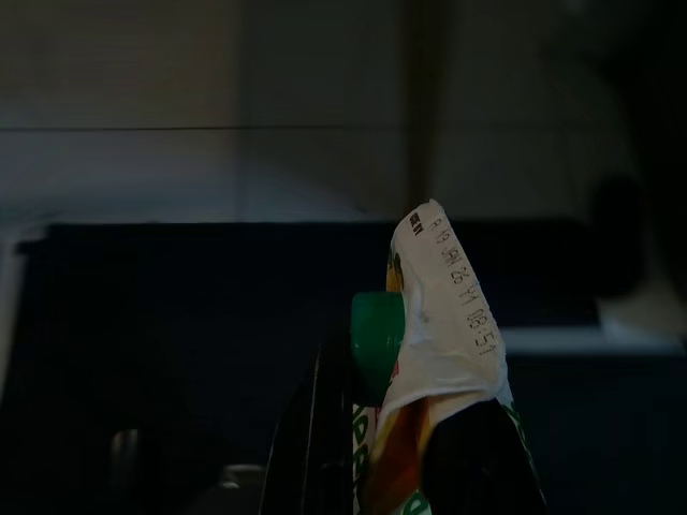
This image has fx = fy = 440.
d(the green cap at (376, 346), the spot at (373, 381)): 7 mm
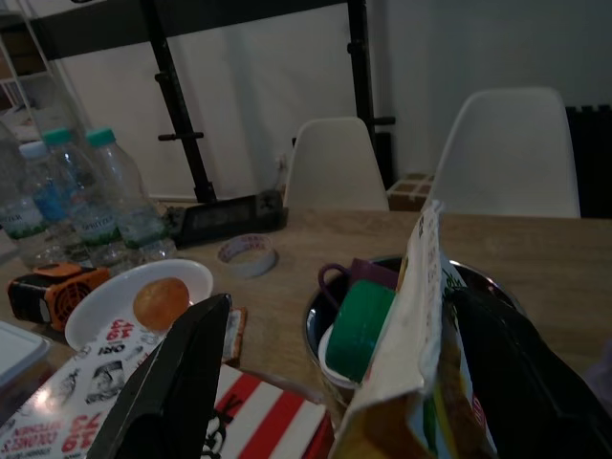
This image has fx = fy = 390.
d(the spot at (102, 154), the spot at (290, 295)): 322 mm
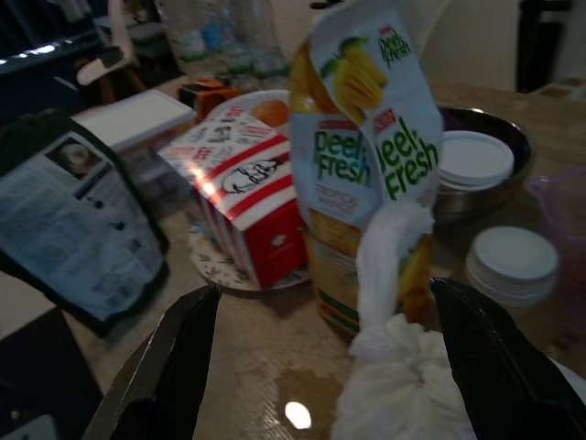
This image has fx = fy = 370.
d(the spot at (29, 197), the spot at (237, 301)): 193 mm
